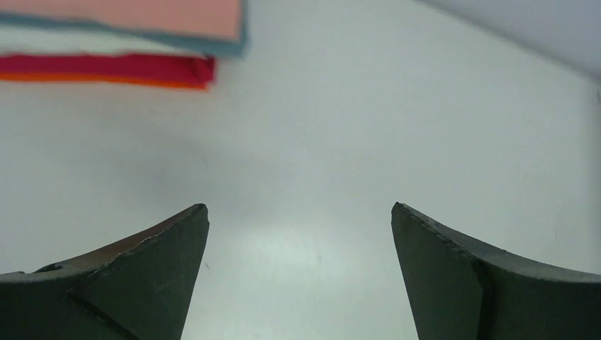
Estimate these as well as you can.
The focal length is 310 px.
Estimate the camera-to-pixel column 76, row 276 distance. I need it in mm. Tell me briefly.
Pixel column 76, row 276 has a depth from the camera of 64 millimeters.
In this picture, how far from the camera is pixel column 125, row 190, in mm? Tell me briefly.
Seen from the camera, pixel column 125, row 190 lies at a depth of 355 millimeters.
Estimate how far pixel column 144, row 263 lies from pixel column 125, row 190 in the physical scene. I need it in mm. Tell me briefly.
Pixel column 125, row 190 and pixel column 144, row 263 are 309 millimeters apart.
